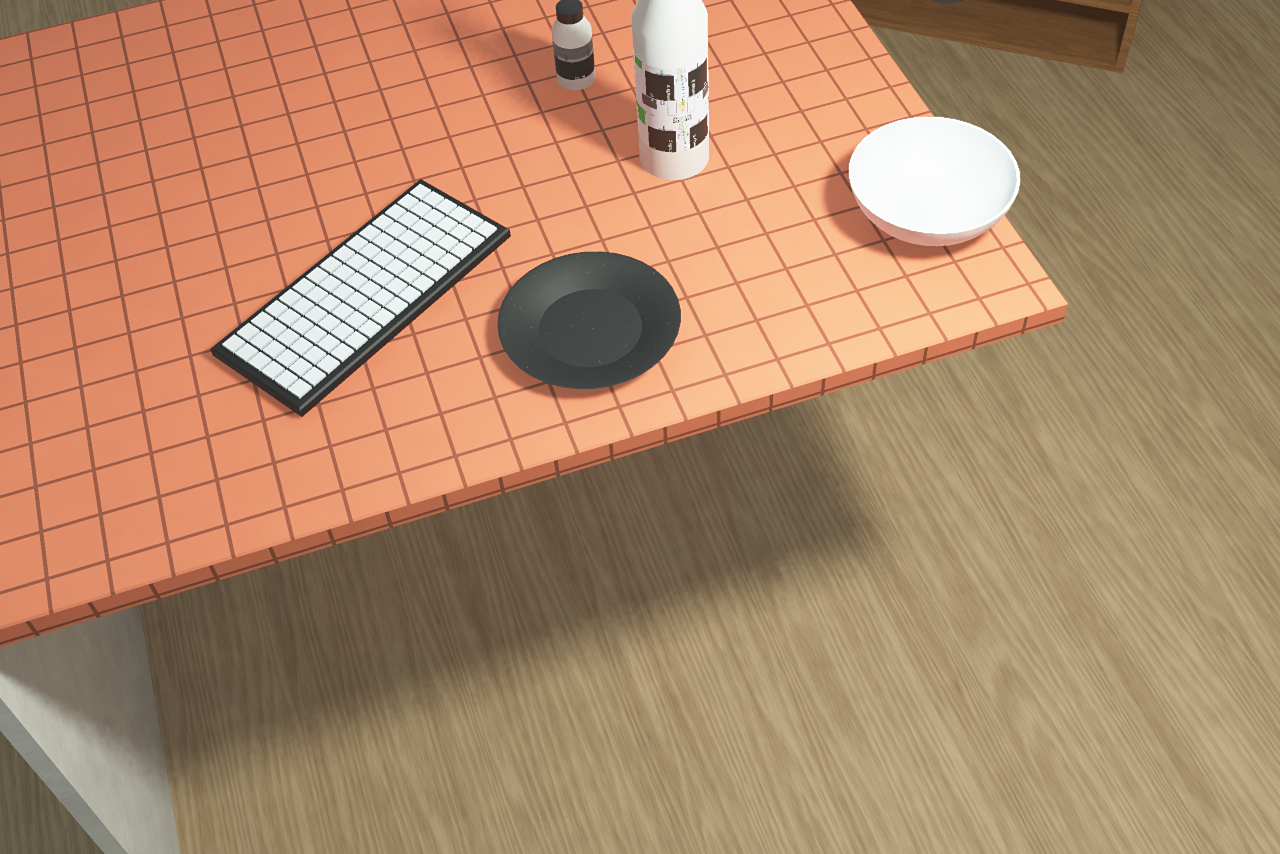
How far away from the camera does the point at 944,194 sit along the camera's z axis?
1.589 meters

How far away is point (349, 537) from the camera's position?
1391 mm

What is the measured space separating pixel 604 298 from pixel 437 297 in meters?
0.170

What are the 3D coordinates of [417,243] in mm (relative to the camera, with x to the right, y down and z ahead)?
(-231, -190, 1563)

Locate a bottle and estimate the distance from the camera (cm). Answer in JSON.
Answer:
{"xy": [573, 46], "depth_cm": 167.6}

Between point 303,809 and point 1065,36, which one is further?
point 1065,36

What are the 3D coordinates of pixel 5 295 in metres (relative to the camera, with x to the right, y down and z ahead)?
(-0.660, -0.137, 1.568)

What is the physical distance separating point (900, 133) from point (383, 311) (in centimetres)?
57.3

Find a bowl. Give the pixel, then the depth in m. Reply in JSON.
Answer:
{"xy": [933, 180], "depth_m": 1.601}

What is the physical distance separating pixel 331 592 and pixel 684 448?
568mm

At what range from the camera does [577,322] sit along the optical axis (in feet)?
4.931

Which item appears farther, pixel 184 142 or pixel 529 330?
pixel 184 142

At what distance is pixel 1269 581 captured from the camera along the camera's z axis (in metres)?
2.116

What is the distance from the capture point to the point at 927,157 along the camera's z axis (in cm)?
160.4

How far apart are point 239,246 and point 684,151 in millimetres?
482

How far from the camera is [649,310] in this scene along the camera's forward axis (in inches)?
59.16

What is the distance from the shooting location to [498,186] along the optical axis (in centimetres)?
163.4

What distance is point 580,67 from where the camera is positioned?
1701 millimetres

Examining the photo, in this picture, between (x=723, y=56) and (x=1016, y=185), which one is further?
(x=723, y=56)
